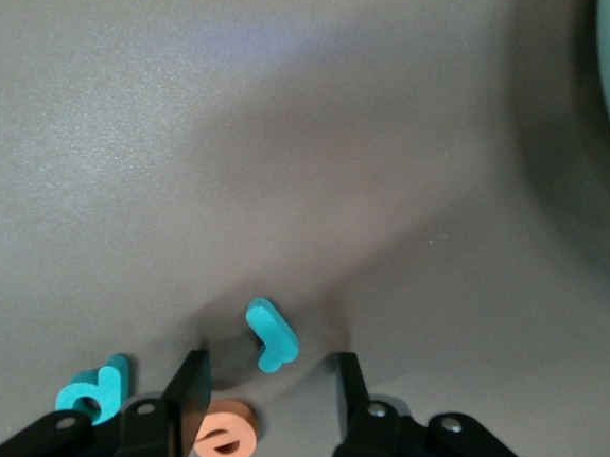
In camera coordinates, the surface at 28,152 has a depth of 13.7 cm.
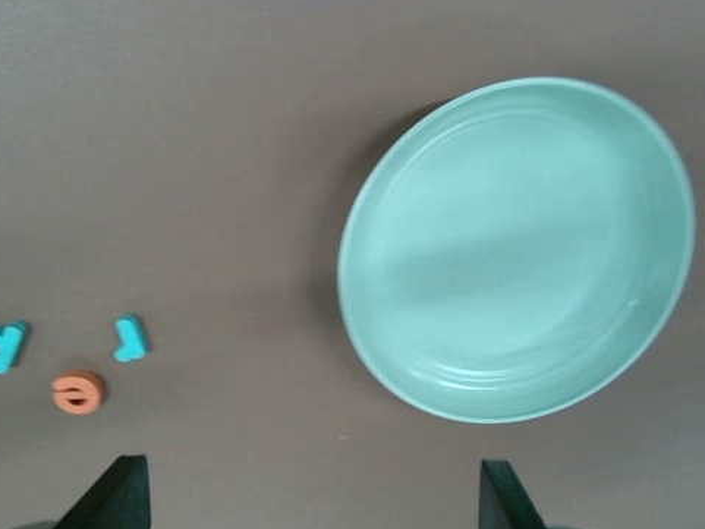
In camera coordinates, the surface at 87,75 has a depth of 27.6 cm.
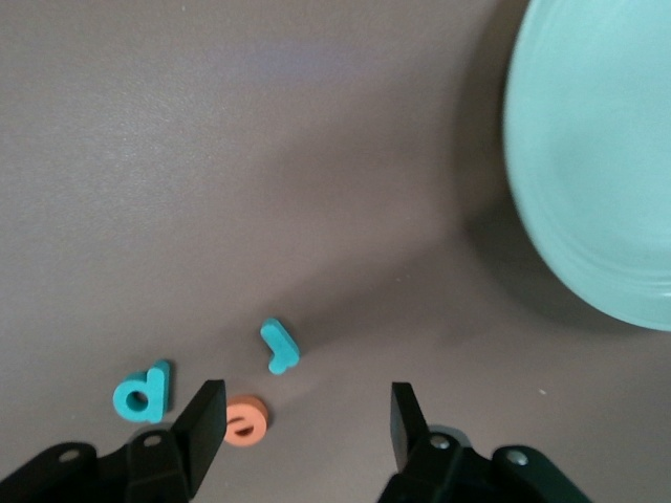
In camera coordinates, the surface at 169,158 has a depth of 17.9 cm.
